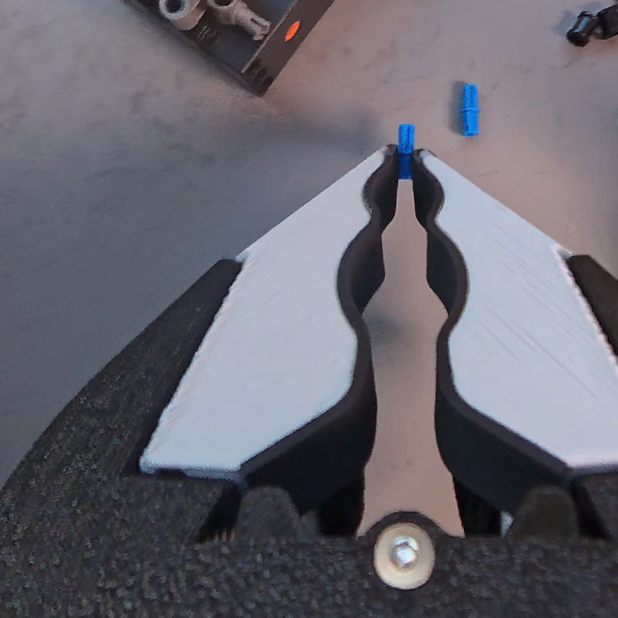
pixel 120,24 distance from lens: 16 cm
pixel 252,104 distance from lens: 16 cm
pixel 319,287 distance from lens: 9 cm
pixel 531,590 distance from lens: 5 cm
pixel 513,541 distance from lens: 6 cm
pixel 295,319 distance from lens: 9 cm
